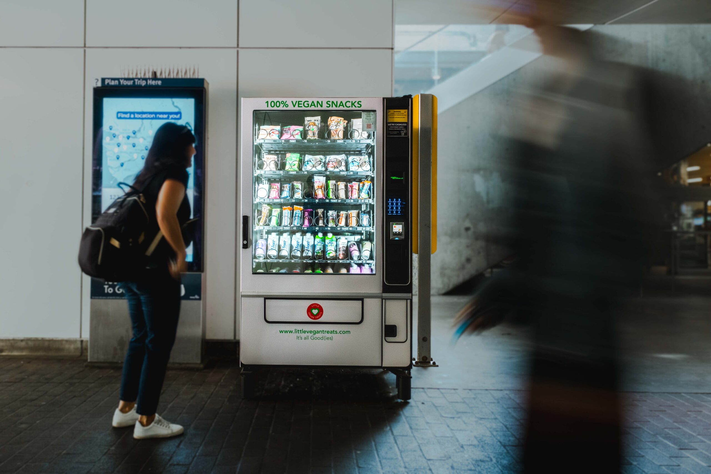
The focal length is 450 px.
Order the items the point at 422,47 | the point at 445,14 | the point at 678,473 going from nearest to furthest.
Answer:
the point at 678,473 < the point at 445,14 < the point at 422,47

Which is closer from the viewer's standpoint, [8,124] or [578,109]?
[578,109]

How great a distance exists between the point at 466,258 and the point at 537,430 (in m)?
7.22

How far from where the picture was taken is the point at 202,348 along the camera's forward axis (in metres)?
4.12

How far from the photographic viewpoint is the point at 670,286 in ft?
31.6

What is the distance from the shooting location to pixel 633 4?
647cm

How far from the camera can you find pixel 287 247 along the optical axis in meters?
3.62

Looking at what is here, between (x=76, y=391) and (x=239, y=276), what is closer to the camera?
(x=76, y=391)

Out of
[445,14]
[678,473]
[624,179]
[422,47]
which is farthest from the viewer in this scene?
[422,47]

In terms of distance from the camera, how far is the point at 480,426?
2.96m

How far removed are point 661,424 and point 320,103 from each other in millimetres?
3302

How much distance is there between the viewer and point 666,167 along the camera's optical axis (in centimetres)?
145

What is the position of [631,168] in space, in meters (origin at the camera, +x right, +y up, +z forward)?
(0.83, 0.21, 1.36)

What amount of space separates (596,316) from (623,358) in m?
0.26

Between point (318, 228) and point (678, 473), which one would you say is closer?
point (678, 473)

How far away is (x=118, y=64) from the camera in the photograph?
439cm

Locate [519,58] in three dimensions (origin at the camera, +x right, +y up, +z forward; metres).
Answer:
(3.02, 3.29, 8.28)

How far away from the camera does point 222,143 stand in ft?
14.3

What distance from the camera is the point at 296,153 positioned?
3627mm

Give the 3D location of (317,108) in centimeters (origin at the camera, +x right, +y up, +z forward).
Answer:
(-29, 98, 342)

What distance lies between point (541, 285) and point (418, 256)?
1.96 meters

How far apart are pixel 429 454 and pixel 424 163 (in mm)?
1998

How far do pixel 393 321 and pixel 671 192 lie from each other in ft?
7.32
